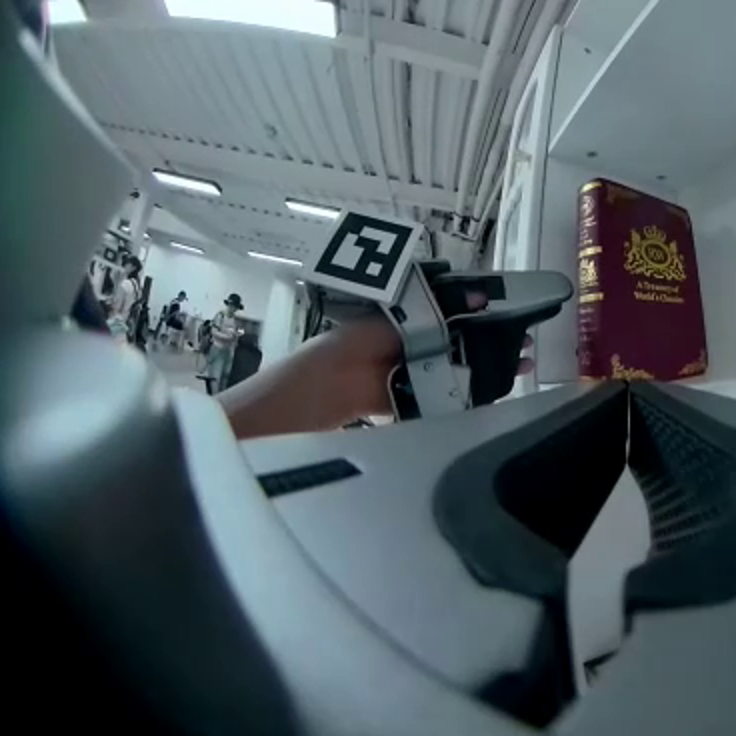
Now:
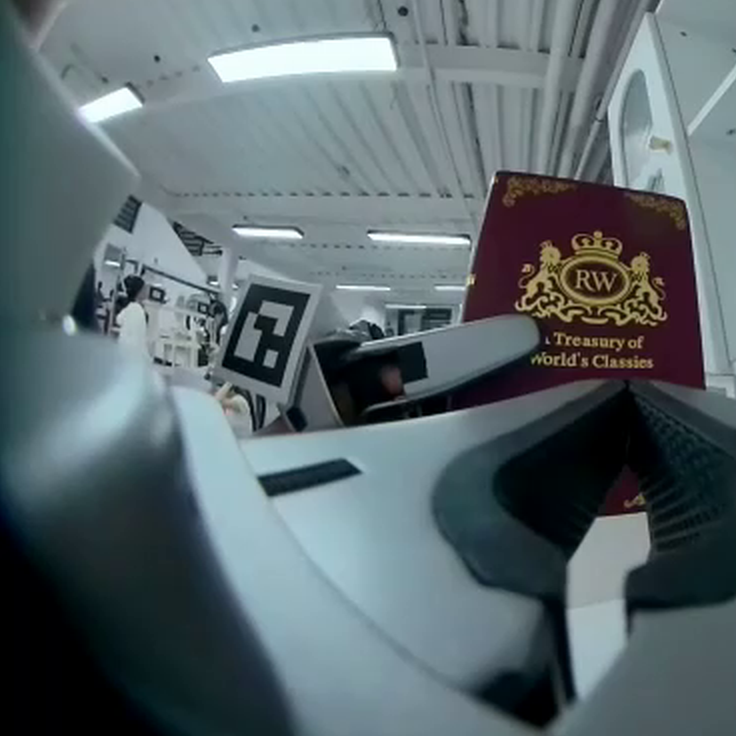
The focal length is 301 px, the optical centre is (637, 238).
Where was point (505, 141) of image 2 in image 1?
[436, 127]
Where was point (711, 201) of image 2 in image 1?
[555, 221]
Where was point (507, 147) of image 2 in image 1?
[438, 134]
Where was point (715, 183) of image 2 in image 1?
[567, 206]
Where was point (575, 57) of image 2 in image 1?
[513, 55]
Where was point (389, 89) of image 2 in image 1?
[328, 54]
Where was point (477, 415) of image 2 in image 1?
on the gripper
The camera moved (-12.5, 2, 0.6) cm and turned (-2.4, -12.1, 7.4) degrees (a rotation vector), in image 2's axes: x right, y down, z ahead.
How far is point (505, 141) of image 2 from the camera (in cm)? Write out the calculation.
In image 1: (436, 127)
Lens distortion: too large to triangulate
Depth: about 224.9 cm
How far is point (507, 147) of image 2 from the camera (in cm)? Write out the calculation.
In image 1: (438, 134)
Lens distortion: too large to triangulate
Depth: about 231.5 cm
